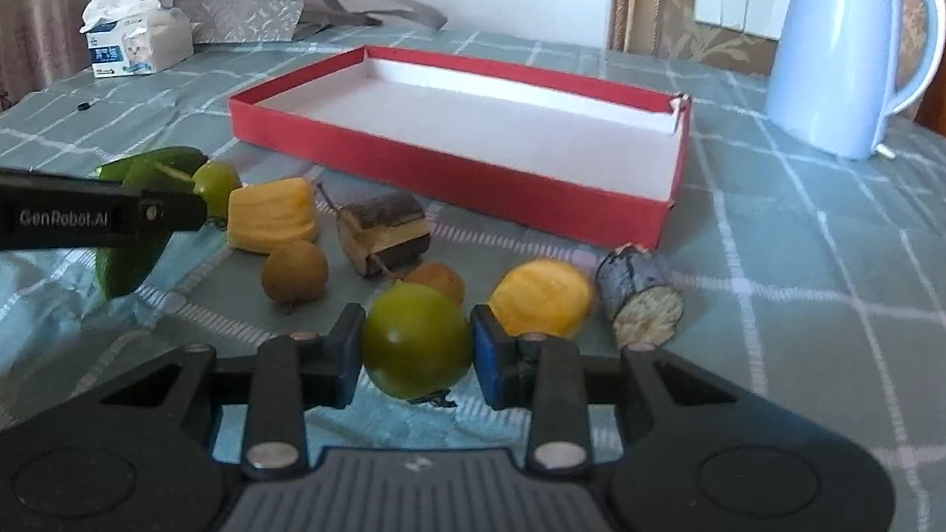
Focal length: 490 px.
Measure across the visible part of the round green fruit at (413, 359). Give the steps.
Physical span ≈ 3.3 cm
Edge pixels: (404, 401), (430, 284)
Span in the image = sqrt((430 - 404)^2 + (401 - 284)^2) = 120 px
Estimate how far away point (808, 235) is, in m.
0.248
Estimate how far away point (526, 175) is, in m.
0.244
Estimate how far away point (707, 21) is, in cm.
61.4
